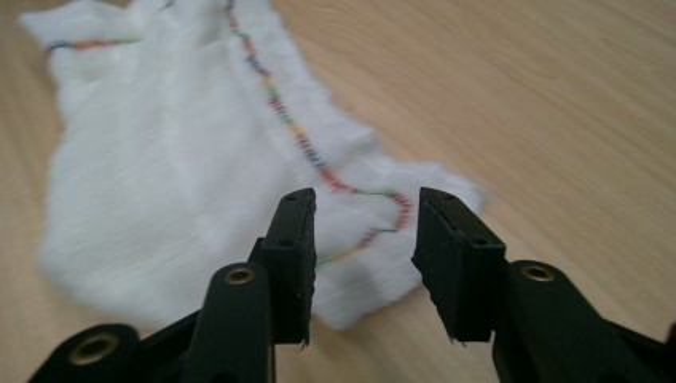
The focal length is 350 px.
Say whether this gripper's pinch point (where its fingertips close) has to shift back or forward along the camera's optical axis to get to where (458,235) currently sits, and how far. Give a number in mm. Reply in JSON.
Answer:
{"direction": "back", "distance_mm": 36}

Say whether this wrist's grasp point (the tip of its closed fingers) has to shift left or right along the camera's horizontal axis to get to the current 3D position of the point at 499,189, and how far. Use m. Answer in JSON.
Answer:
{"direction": "right", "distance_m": 0.072}

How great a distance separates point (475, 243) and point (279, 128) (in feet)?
0.404

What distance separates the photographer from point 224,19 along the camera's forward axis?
0.698 ft

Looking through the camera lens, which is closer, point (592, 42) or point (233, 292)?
point (233, 292)

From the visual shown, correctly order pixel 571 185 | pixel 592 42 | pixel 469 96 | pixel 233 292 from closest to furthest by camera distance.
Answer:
pixel 233 292, pixel 571 185, pixel 469 96, pixel 592 42

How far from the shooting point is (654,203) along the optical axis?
17.0 cm

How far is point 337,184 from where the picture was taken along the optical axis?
0.160 m

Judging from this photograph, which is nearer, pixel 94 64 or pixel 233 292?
pixel 233 292

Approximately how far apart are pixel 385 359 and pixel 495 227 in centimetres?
7.8

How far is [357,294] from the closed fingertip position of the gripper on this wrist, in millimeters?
29

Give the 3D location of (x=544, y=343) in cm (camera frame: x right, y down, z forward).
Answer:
(3.1, 2.3, 5.1)

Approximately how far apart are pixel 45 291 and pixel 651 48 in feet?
1.201

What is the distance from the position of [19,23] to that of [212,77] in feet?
0.470

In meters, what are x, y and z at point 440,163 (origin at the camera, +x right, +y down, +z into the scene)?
(0.053, -0.015, 0.176)

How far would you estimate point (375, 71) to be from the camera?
208mm

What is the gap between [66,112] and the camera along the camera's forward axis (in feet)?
0.580

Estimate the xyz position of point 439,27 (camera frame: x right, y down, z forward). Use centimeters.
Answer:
(6.9, -11.1, 23.1)

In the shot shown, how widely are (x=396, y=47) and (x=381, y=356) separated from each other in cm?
18.0

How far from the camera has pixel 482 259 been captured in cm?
7.1

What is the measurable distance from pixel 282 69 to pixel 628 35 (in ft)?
0.781

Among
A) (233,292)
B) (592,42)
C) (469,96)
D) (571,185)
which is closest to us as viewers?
(233,292)

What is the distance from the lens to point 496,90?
0.205 meters

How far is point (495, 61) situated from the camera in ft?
0.714

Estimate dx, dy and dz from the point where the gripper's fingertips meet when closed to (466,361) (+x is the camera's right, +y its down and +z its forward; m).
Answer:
(0.041, 0.057, 0.020)

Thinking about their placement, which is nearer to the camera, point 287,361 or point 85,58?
point 287,361

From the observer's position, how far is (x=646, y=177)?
0.584 ft
